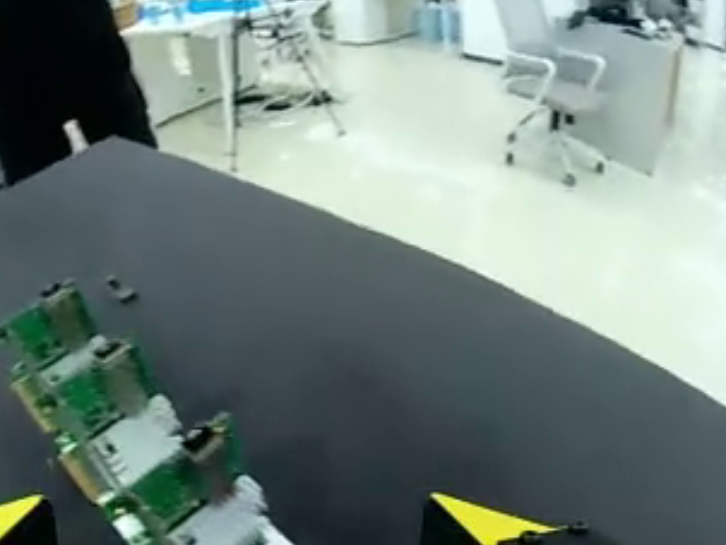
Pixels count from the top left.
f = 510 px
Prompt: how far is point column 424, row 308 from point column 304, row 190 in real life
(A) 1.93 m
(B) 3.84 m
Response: (A) 1.93 m

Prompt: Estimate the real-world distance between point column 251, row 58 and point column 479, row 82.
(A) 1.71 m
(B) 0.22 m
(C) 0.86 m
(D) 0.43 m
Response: (A) 1.71 m

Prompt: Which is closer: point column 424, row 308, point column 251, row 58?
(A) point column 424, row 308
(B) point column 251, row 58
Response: (A) point column 424, row 308

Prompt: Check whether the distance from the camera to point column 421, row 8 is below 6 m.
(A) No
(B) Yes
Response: (B) Yes

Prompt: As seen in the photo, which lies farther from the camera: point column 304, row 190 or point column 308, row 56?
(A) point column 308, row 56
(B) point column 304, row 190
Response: (A) point column 308, row 56

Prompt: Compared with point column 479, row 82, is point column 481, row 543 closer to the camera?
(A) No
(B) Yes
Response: (B) Yes

